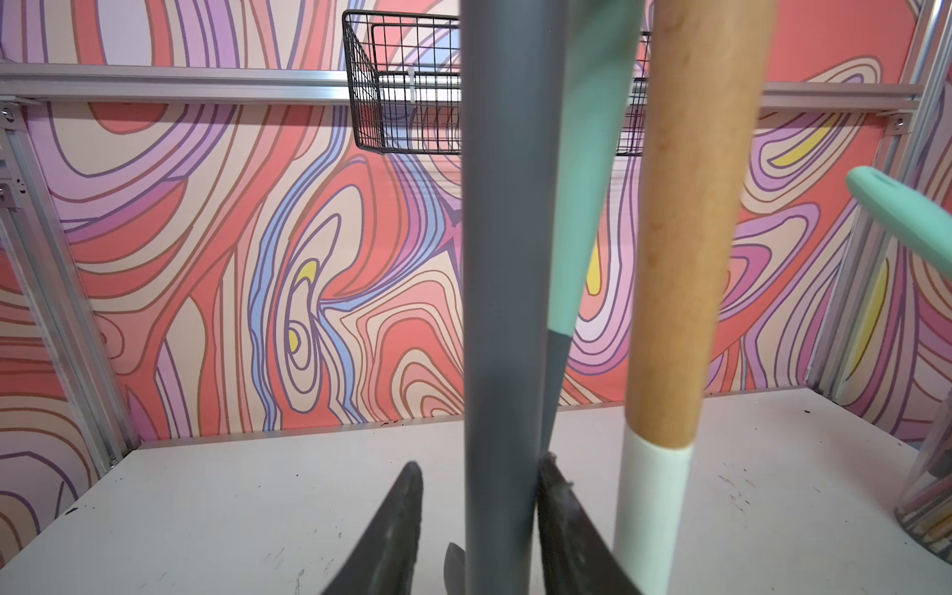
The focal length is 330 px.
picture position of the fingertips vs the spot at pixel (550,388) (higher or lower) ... Lower.
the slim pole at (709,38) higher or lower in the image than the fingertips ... Higher.
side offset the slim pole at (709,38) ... Right 3.7 cm.
